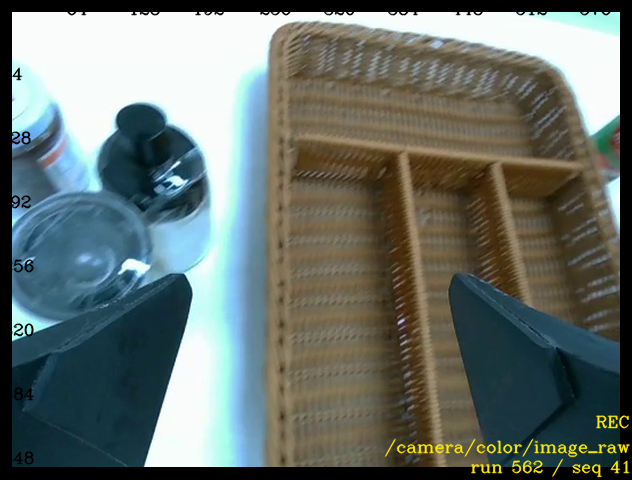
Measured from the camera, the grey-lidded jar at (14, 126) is 10.2 inches away.
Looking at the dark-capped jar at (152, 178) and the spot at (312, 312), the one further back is the spot at (312, 312).
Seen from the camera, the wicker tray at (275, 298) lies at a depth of 11.2 inches.
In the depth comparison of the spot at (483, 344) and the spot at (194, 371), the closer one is the spot at (483, 344).
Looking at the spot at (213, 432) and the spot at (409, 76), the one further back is the spot at (409, 76).
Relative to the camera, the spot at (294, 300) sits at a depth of 13.3 inches.
